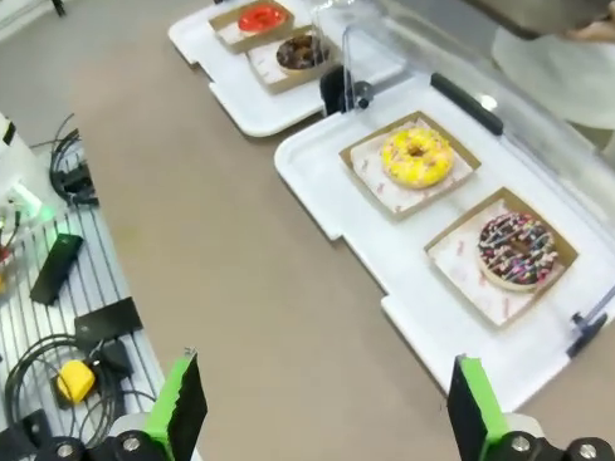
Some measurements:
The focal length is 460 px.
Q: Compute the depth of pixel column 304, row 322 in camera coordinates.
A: 51.2 cm
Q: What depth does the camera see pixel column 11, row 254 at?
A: 82.5 cm
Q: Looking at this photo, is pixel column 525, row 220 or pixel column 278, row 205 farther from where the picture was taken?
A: pixel column 278, row 205
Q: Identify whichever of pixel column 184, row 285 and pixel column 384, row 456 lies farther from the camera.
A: pixel column 184, row 285
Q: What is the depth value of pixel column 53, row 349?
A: 68.4 cm
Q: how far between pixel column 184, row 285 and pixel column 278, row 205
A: 16.4 cm
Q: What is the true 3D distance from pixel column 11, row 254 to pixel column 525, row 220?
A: 94.4 cm
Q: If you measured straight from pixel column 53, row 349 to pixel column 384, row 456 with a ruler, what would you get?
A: 58.2 cm
